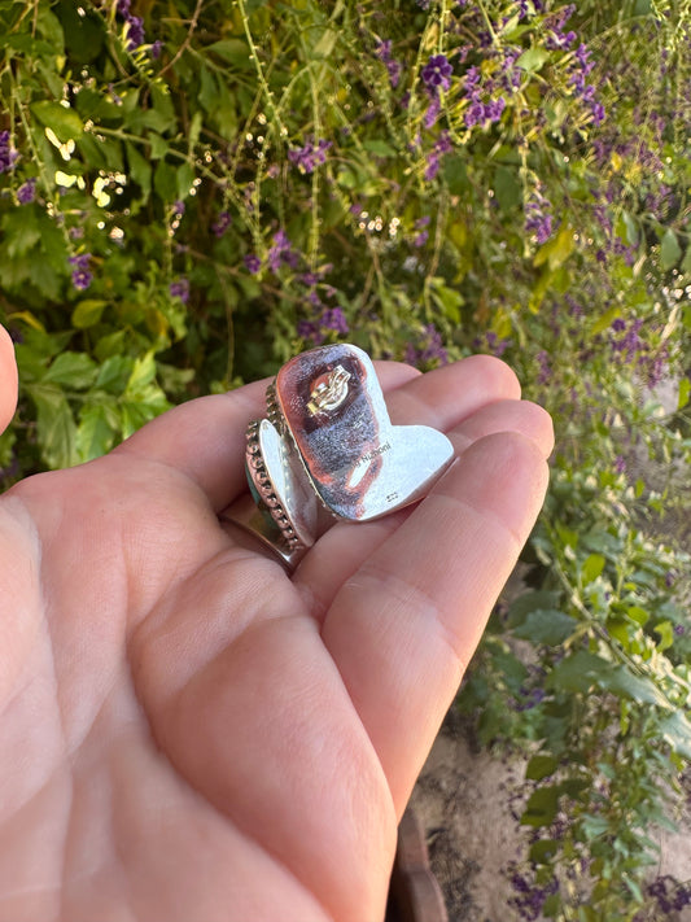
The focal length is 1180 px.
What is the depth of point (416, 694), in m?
0.137
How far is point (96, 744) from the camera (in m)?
0.139
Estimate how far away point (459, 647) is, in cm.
14.4
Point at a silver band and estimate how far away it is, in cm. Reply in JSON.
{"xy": [262, 529], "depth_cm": 17.3}
